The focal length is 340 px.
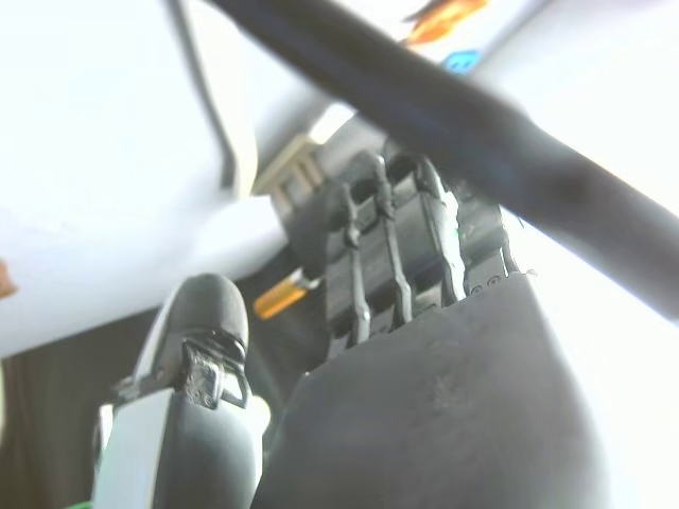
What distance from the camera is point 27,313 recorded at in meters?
0.424

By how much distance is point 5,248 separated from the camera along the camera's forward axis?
28.5cm

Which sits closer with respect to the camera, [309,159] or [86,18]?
[86,18]

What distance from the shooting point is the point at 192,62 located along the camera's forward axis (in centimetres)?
21.1

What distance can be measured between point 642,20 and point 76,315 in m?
0.812

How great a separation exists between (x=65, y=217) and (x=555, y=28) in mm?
512

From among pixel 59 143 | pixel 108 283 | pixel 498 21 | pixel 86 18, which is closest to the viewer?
pixel 86 18

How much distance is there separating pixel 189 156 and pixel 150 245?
0.187 meters

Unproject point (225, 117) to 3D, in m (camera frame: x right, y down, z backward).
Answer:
(-0.099, -0.108, -0.254)

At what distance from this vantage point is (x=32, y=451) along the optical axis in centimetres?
54.8

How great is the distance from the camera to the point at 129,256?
429 mm

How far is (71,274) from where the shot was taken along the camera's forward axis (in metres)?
0.392

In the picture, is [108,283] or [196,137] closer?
[196,137]

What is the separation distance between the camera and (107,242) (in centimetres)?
36.6

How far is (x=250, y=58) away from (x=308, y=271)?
0.245 metres

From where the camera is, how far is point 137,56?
0.622 ft

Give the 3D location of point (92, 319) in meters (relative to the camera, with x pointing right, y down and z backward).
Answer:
(-0.455, 0.096, -0.581)

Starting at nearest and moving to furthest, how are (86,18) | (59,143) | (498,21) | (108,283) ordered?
(86,18), (59,143), (498,21), (108,283)

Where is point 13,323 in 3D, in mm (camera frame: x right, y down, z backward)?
(-448, 78, -433)

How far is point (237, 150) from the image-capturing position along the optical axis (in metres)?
0.295

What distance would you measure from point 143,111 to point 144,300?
1.685 ft

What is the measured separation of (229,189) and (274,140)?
94 millimetres

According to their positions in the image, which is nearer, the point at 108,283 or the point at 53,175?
the point at 53,175
